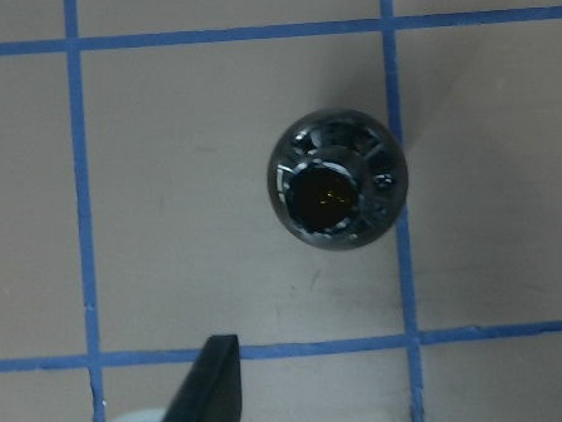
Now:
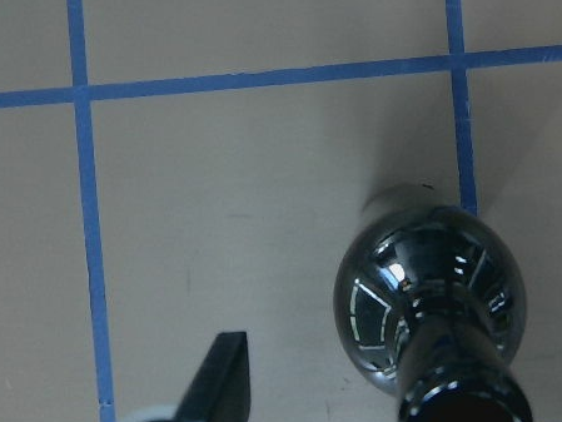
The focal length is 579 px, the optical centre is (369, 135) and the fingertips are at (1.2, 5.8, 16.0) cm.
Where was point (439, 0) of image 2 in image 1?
out of view
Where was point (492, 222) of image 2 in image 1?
[414, 157]
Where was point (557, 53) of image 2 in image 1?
[469, 18]
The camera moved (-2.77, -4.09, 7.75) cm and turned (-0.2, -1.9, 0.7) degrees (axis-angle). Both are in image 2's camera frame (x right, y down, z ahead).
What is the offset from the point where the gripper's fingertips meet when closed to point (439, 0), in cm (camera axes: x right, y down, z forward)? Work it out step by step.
Same point in image 1: out of view, so can't triangulate
Estimated depth ≈ 36.4 cm
Right of the camera = (x - centre x) * depth / focal length = (439 - 369) * 36.4 / 579 = 4.4 cm
Down from the camera = (y - centre y) * depth / focal length = (0 - 135) * 36.4 / 579 = -8.5 cm
From the fingertips = (right, down, depth) - fingertips = (4.4, -8.5, 36.4) - (1.2, 5.8, 16.0) = (3.2, -14.3, 20.4) cm
Between the fingers? no
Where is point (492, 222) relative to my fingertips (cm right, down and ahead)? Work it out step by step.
Same point in image 1: (414, 157)
Lens distortion: small
Corrected for the turn = (414, 157) rotated by (0.2, 1.9, -0.7) degrees = (434, 154)
Shift in y = 154 - 222 = -68 px
Pixels from centre = 154 - 135 = 19 px
Depth = (focal length * move down - pixels from centre * move ahead) / shift = (579 * (-4.09) - 19 * 7.75) / (-68) = (-2368.11 - 147.25) / (-68) = -2515.36 / (-68) = 37.0 cm
Right of the camera = (x - centre x) * depth / focal length = (492 - 369) * 37.0 / 579 = 7.9 cm
Down from the camera = (y - centre y) * depth / focal length = (222 - 135) * 37.0 / 579 = 5.6 cm
From the fingertips = (right, down, depth) - fingertips = (7.9, 5.6, 37.0) - (1.2, 5.8, 16.0) = (6.7, -0.2, 21.0) cm
Between the fingers? no
